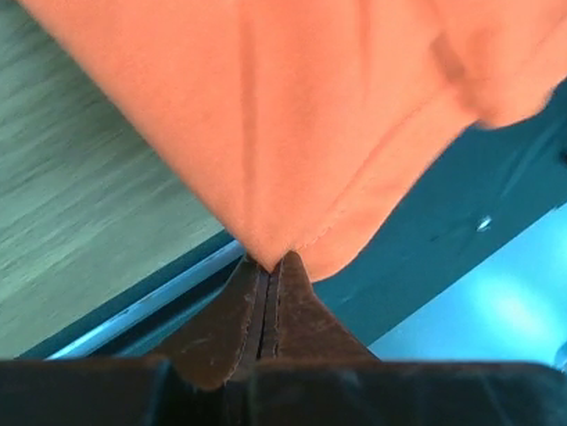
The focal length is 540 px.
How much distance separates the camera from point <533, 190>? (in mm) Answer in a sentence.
I'd estimate 323 millimetres.
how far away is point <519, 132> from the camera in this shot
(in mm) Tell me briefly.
278 millimetres or so.
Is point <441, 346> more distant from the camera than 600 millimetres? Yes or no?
No.
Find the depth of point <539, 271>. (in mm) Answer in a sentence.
Point <539, 271> sits about 414 millimetres away.
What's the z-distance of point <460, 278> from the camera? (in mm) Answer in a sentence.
It's about 338 millimetres away.
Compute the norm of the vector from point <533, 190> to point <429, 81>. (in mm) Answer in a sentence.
It comes to 177 millimetres.
